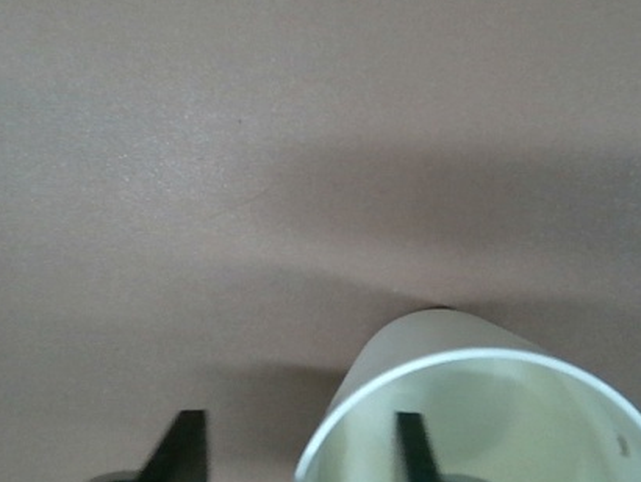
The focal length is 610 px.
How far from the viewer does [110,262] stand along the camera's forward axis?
0.672 feet

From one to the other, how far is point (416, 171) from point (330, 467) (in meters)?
0.09

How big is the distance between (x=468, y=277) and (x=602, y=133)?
2.44 inches

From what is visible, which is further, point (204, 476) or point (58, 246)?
point (58, 246)

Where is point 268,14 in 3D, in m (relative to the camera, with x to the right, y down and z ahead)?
(-0.017, -0.072, 0.192)

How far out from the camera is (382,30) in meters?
0.19

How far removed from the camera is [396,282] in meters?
0.20

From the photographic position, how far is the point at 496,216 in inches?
7.60

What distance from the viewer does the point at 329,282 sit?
7.86 inches

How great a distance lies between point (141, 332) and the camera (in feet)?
0.68

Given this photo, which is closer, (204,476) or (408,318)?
(204,476)

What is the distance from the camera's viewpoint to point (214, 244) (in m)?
0.20

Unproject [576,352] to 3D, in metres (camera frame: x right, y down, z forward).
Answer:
(0.084, 0.036, 0.195)

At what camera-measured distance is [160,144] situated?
0.20 metres

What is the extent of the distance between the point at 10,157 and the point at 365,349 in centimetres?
13.4

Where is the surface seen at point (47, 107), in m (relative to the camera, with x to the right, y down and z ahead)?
(-0.090, -0.044, 0.201)

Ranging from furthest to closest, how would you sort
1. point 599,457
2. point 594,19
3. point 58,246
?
point 58,246
point 594,19
point 599,457

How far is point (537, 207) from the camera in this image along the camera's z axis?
0.19 meters

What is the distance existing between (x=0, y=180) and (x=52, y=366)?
0.07m

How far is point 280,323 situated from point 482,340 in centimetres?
8.4

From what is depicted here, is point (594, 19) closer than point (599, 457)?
No

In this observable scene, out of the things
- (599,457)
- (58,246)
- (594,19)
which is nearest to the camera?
(599,457)
